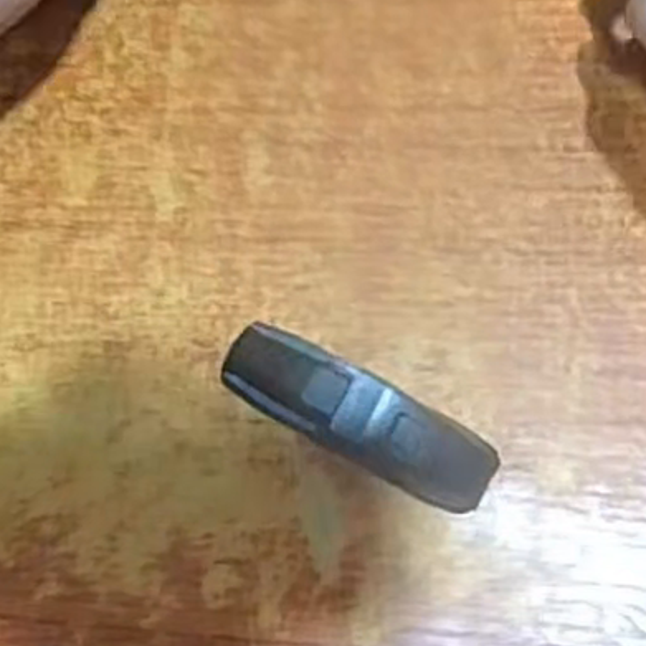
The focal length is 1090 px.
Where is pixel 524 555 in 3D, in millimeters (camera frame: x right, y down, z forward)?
(52, 61, 286)

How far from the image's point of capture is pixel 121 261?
304 millimetres

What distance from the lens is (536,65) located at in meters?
0.31

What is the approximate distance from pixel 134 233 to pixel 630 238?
0.446 ft

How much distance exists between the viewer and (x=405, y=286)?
0.987 ft

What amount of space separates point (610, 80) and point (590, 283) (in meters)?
0.06

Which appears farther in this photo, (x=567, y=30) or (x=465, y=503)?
(x=567, y=30)

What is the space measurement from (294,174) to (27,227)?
78 millimetres

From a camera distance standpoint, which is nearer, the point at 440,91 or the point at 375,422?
the point at 375,422

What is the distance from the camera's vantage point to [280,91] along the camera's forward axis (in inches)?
12.34

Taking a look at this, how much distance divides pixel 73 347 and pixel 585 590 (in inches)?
5.96

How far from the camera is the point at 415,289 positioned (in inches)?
11.83

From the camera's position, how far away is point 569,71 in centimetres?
31.1

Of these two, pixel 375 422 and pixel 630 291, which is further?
pixel 630 291

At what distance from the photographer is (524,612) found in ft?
0.93

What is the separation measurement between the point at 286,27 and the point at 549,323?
113mm

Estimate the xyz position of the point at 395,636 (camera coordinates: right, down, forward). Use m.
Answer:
(0.019, 0.082, 0.283)

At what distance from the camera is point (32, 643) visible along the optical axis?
0.29 metres

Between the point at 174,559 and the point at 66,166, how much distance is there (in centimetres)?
11.6

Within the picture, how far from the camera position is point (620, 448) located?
0.29 meters

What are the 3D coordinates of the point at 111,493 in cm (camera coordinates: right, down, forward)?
(-5.8, 4.6, 29.2)
